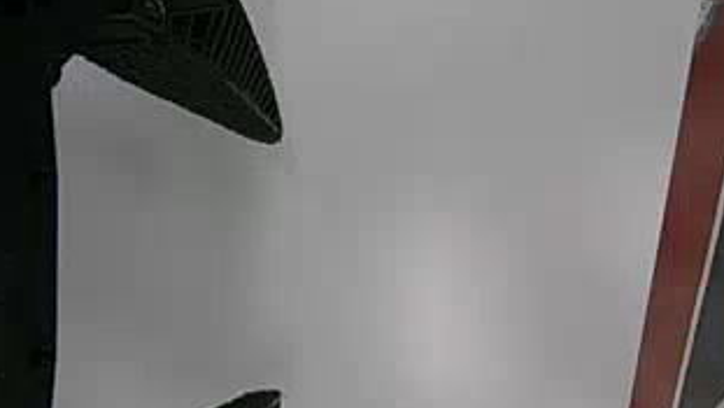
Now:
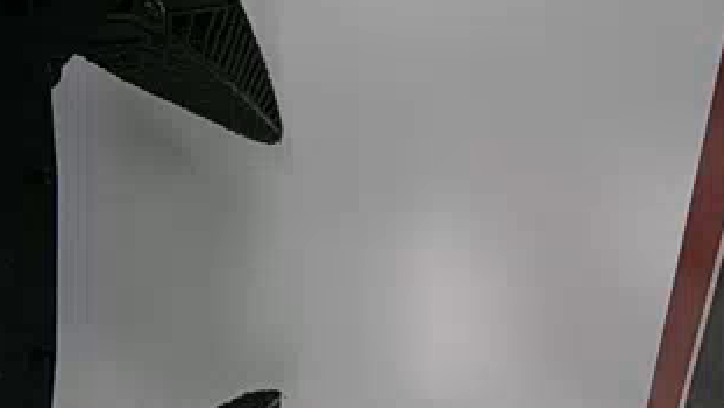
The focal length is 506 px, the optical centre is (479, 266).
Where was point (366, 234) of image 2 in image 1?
[319, 205]
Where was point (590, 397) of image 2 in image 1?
[570, 381]
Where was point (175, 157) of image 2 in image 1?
[100, 117]
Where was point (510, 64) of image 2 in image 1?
[468, 31]
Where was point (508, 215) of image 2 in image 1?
[473, 190]
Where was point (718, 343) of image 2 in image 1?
[711, 335]
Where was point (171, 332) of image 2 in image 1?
[106, 304]
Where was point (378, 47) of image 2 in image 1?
[322, 8]
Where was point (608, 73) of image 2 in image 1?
[575, 44]
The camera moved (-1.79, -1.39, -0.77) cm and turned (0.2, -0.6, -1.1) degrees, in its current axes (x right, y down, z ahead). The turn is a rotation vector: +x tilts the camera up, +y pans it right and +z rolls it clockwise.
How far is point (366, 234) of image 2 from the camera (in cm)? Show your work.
Match in image 1: (319, 205)
Lens distortion: small
With the camera's turn undone = (319, 205) rotated by (-0.2, 0.6, 1.1) degrees = (326, 204)
Disparity in x = 326 - 366 = -40 px
Pixels from centre = 326 - 479 = -153 px
Depth = (focal length * move right - pixels from centre * move ahead) / disparity = (506 * (-1.79) - (-153) * (-0.77)) / (-40) = (-905.74 - 117.81) / (-40) = -1023.55 / (-40) = 25.6 cm
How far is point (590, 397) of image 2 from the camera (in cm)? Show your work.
Match in image 1: (570, 381)
Lens distortion: small
With the camera's turn undone = (570, 381) rotated by (-0.2, 0.6, 1.1) degrees = (573, 385)
Disparity in x = 573 - 590 = -17 px
Pixels from centre = 573 - 479 = 94 px
Depth = (focal length * move right - pixels from centre * move ahead) / disparity = (506 * (-1.79) - 94 * (-0.77)) / (-17) = (-905.74 - (-72.38)) / (-17) = -833.36 / (-17) = 49.0 cm
